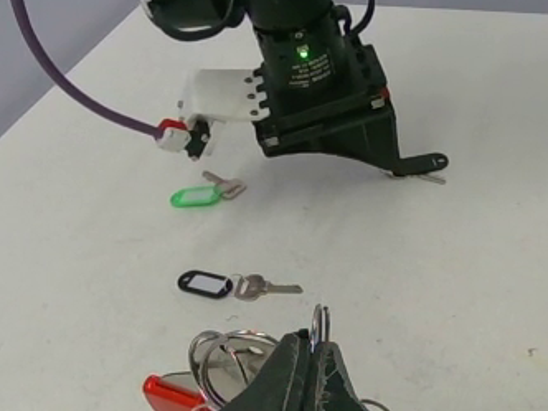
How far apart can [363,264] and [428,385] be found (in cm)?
11.6

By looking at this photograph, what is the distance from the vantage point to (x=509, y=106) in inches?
23.20

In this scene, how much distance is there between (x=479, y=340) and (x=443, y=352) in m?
0.03

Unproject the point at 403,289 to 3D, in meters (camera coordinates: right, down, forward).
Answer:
(0.095, 0.061, 0.466)

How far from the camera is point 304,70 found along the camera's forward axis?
0.45 m

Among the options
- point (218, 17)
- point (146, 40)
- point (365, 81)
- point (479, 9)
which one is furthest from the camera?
point (146, 40)

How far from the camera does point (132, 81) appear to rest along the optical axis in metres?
0.77

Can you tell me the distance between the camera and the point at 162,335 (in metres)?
0.49

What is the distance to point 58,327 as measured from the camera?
0.52 meters

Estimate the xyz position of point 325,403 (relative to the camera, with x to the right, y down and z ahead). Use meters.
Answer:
(0.008, 0.031, 0.099)

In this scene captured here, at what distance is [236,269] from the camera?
0.52m

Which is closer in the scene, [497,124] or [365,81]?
[365,81]

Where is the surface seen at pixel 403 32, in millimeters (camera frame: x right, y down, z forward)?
(142, -188, 721)

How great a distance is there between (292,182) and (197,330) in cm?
16.7

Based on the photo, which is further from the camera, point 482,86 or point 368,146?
point 482,86

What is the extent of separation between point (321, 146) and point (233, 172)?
140 mm

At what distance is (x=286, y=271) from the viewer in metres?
0.51

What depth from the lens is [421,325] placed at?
0.44m

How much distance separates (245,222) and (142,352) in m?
0.14

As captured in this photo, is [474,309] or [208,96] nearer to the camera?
[474,309]

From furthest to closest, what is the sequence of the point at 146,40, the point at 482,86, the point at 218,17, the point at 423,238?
the point at 146,40 > the point at 482,86 > the point at 423,238 > the point at 218,17

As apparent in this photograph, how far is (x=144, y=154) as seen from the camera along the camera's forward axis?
2.179ft
